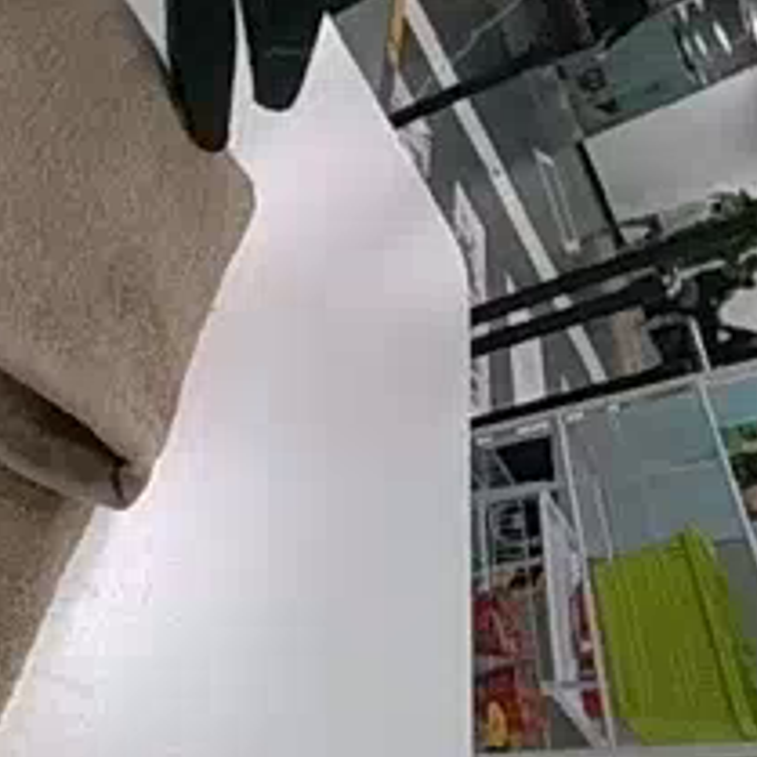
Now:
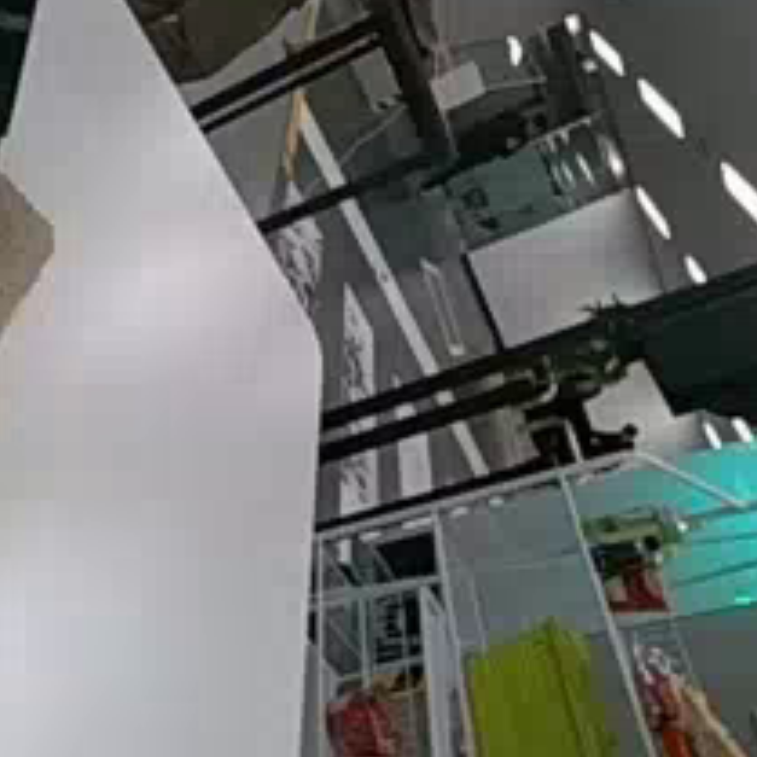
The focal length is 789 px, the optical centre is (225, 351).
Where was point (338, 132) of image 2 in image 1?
[449, 21]
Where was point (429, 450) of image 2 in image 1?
[542, 354]
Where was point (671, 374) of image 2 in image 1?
out of view
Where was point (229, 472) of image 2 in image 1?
[399, 402]
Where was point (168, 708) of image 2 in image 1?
[367, 629]
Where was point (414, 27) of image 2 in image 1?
out of view
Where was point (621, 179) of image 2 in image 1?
out of view
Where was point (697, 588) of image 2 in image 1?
out of view
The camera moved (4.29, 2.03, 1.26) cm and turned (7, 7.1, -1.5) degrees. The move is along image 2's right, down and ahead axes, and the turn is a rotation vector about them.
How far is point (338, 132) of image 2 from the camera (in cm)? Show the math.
Match in image 1: (449, 21)
Lens distortion: small
Without the rotation = (449, 21) rotated by (-7, -7.1, 1.5) degrees = (346, 141)
Disparity in y = 141 − 132 = 9 px, too small to triangulate
Depth by eye ≈ 574.7 cm
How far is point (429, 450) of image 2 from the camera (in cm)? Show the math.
Match in image 1: (542, 354)
Lens distortion: small
Without the rotation = (542, 354) rotated by (-7, -7.1, 1.5) degrees = (434, 456)
Disparity in y = 456 − 450 = 6 px, too small to triangulate
Depth by eye ≈ 523.5 cm
